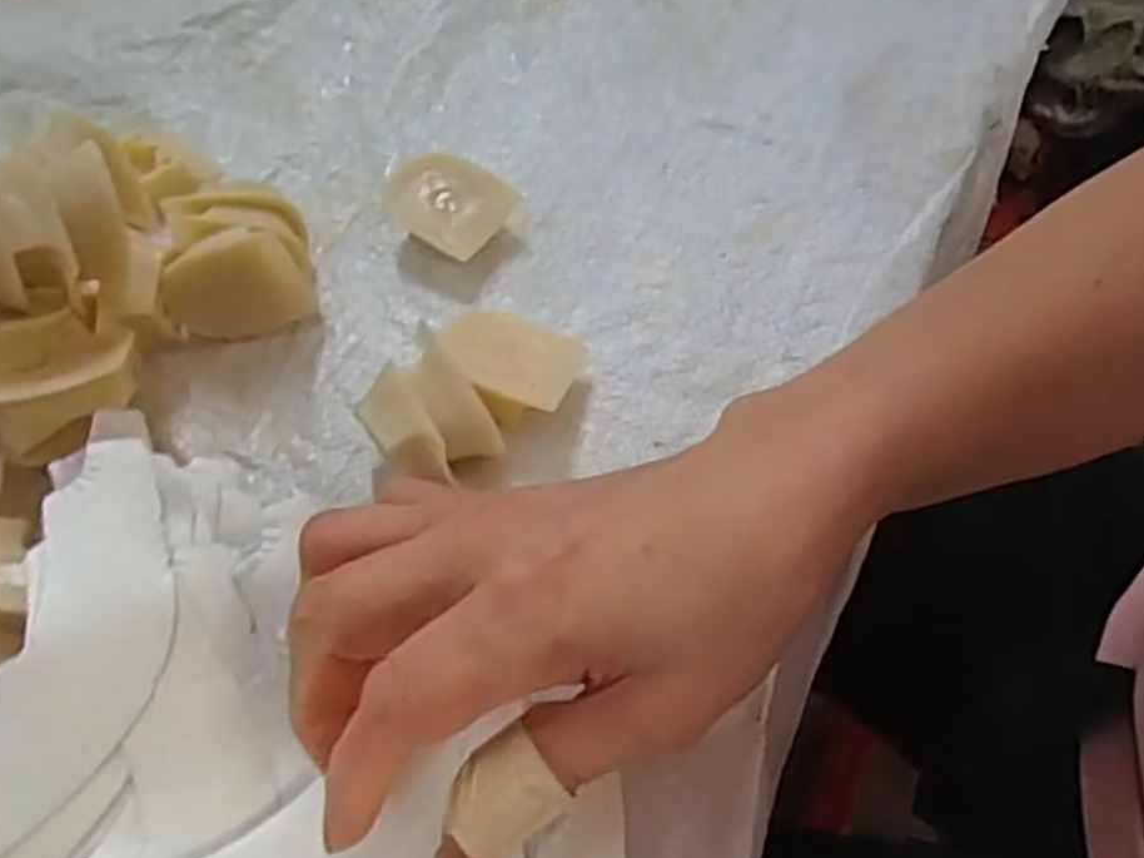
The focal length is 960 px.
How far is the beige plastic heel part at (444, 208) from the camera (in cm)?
36.8
